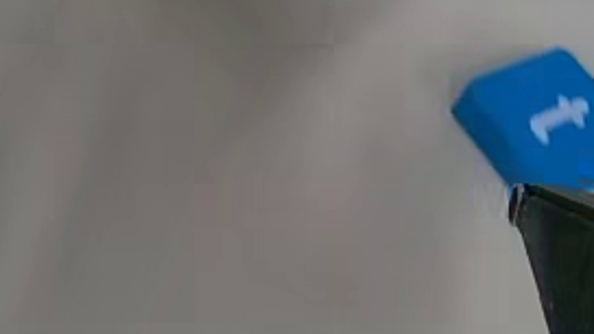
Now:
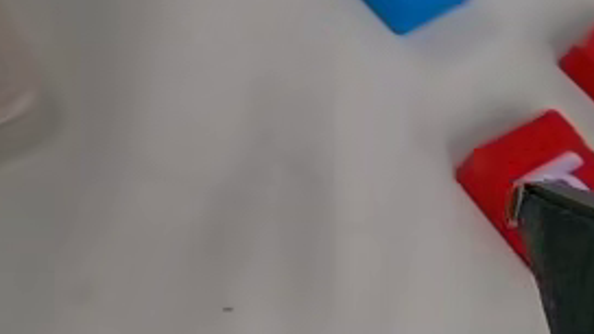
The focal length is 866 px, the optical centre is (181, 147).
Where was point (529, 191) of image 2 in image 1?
on the gripper
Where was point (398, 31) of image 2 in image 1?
hidden
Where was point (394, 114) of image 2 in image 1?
[513, 319]
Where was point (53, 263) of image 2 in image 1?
out of view
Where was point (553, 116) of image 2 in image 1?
out of view
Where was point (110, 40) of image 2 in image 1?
[177, 196]
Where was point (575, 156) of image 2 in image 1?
out of view
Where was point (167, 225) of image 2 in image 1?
out of view
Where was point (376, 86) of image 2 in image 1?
[495, 279]
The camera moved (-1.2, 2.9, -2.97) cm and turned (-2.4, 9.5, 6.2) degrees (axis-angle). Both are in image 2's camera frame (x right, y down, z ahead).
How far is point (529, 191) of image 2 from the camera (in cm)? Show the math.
In image 1: it moves with the camera, so can't triangulate
Depth by eye ≈ 10.2 cm
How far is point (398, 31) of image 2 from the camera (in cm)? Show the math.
In image 1: hidden, so can't triangulate
Depth by eye ≈ 22.2 cm
